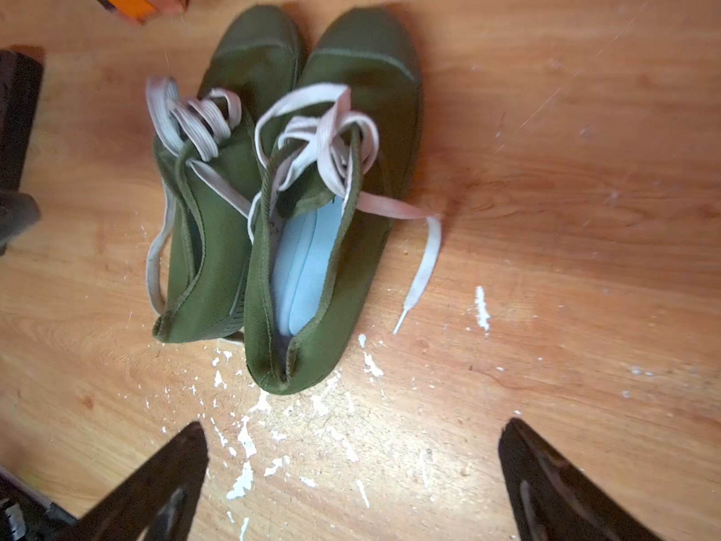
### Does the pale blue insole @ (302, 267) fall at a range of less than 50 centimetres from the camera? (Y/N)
Y

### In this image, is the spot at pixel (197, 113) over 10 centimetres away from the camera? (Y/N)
Y

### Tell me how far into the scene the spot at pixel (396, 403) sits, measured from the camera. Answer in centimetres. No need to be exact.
about 23 centimetres

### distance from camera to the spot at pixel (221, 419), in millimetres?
about 279 millimetres

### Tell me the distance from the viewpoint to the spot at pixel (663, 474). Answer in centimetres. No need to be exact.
about 18 centimetres

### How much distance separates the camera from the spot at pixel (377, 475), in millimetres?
about 232 millimetres

